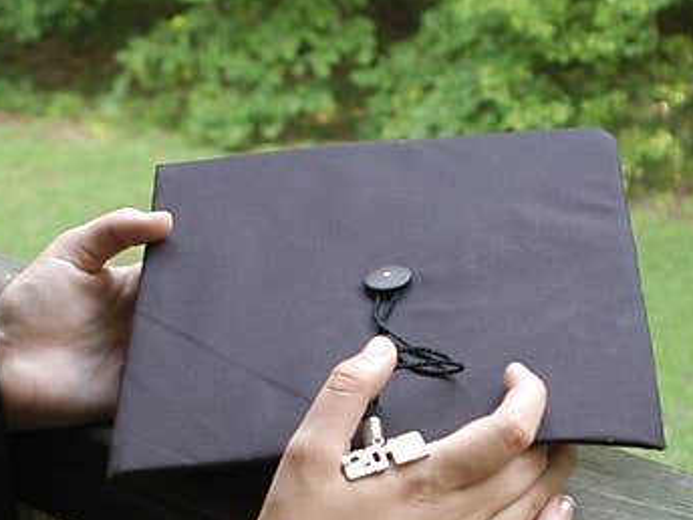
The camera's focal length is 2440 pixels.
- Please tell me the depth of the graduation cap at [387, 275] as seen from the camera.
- It's 43.8 inches away.
